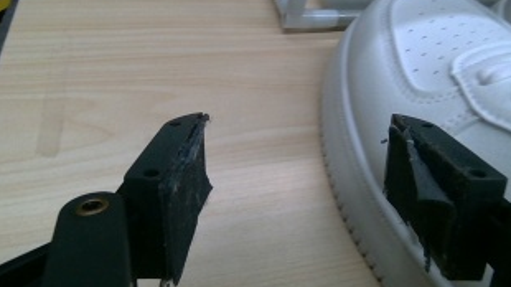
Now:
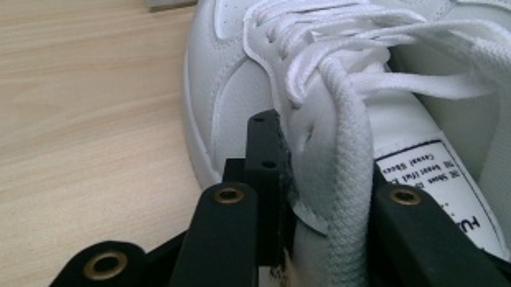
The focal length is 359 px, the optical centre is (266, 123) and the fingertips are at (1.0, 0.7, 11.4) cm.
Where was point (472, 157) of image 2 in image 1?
out of view
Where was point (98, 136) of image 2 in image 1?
[244, 163]
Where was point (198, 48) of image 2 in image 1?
[382, 96]
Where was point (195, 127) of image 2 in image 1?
[370, 176]
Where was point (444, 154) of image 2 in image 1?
out of view
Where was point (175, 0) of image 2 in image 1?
[313, 25]
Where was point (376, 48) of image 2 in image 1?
out of view
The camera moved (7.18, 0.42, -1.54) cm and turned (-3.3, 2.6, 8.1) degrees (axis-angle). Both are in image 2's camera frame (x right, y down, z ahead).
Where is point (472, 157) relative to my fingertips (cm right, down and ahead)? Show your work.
Match in image 1: out of view, so can't triangulate
Estimated depth ≈ 11.5 cm
Right of the camera = (x − centre x) × depth / focal length = (472 − 266) × 11.5 / 359 = 6.6 cm
Down from the camera = (y − centre y) × depth / focal length = (157 − 123) × 11.5 / 359 = 1.1 cm
From the fingertips = (right, down, depth) − fingertips = (6.6, 1.1, 11.5) − (1.0, 0.7, 11.4) = (5.6, 0.4, 0.1) cm
Would closing now pinch that exact spot? no
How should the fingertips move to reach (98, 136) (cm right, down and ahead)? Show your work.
Match in image 1: (244, 163)
Lens distortion: small
Without the rotation = (244, 163) rotated by (3.3, -2.6, -8.1) degrees = (232, 146)
Shift in x = 232 − 98 = 134 px
Pixels from centre = 232 − 266 = -34 px
Depth = (focal length × move right − pixels from centre × move ahead) / shift = (359 × 7.18 − (-34) × (-1.54)) / 134 = (2577.62 − 52.36) / 134 = 2525.26 / 134 = 18.8 cm
Right of the camera = (x − centre x) × depth / focal length = (98 − 266) × 18.8 / 359 = -8.8 cm
Down from the camera = (y − centre y) × depth / focal length = (136 − 123) × 18.8 / 359 = 0.7 cm
From the fingertips = (right, down, depth) − fingertips = (-8.8, 0.7, 18.8) − (1.0, 0.7, 11.4) = (-9.8, 0.0, 7.4) cm
Would closing now pinch that exact spot? no
